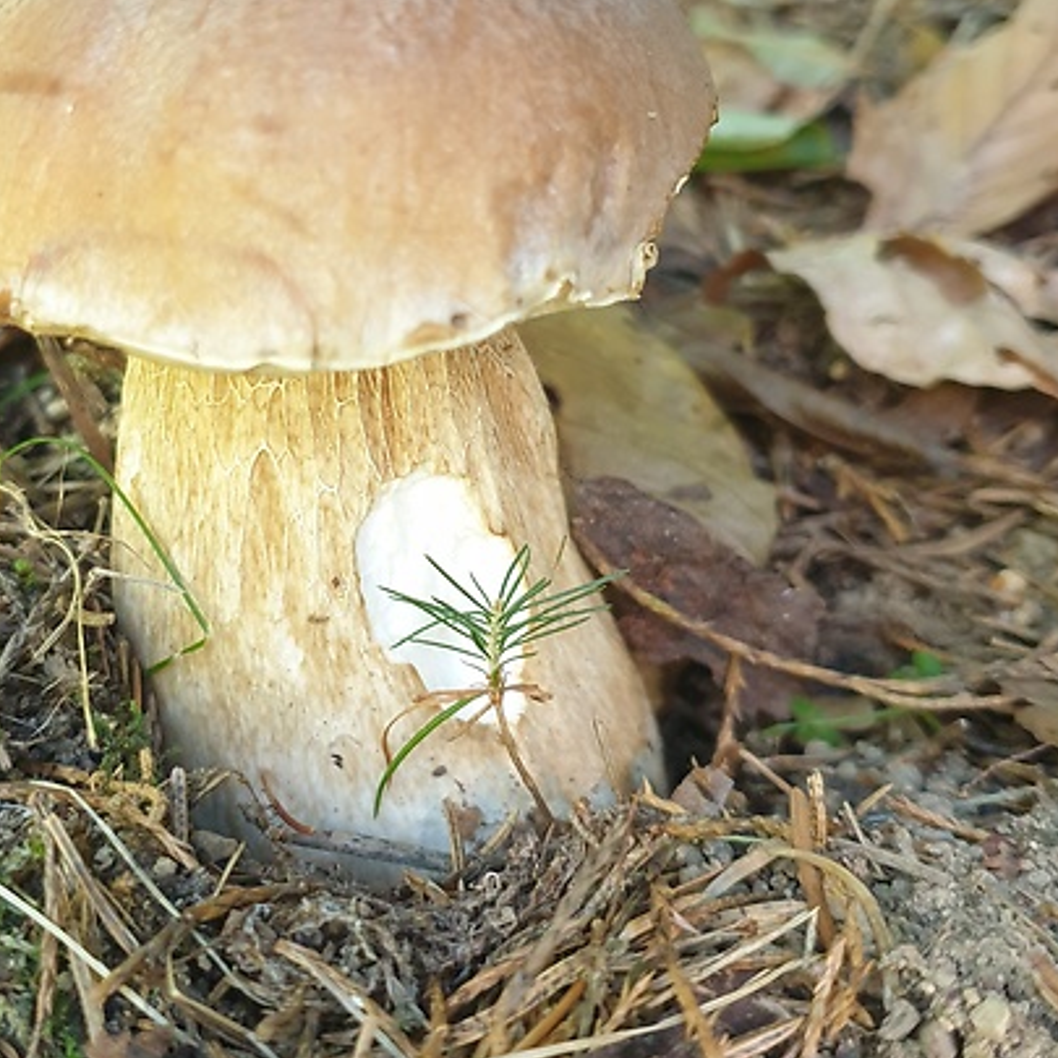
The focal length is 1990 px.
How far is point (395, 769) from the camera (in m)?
0.246
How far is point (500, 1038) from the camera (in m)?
0.219
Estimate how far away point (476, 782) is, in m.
0.253
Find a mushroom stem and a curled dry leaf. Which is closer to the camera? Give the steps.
Mushroom stem: at (340, 578), depth ~ 25.0 cm
Curled dry leaf: at (986, 322), depth ~ 31.3 cm
Depths: 25.0 < 31.3
Closer to the camera: mushroom stem
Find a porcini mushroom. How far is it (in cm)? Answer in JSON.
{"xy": [322, 299], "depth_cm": 20.7}
